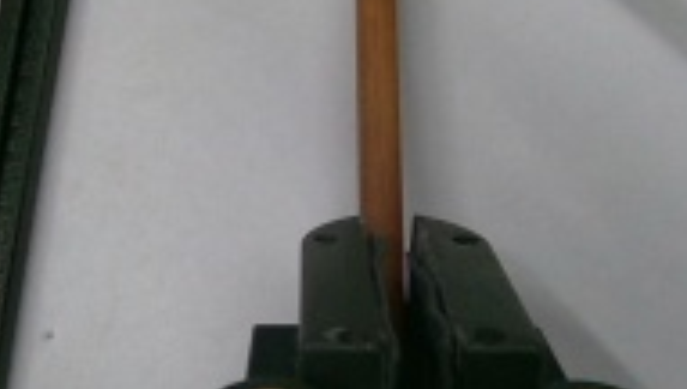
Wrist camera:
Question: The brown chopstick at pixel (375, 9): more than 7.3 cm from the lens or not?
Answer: Yes.

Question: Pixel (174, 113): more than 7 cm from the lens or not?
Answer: Yes.

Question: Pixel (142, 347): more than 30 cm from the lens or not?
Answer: No.

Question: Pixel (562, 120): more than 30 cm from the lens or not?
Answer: No.

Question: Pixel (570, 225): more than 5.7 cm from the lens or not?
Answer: Yes.

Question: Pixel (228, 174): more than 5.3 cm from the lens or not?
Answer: Yes.

